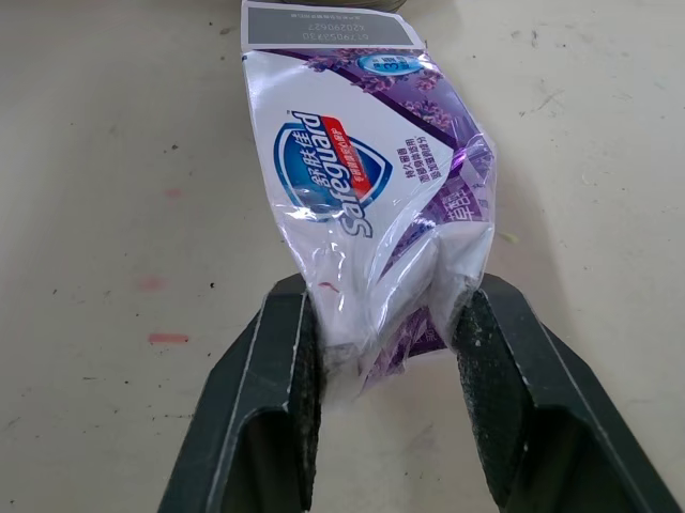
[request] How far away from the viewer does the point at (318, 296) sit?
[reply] 3.0 inches
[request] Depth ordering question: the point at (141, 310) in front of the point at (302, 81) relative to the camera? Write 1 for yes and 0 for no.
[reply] 0
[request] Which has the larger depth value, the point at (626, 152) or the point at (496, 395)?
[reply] the point at (626, 152)
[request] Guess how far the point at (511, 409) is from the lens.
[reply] 2.5 inches
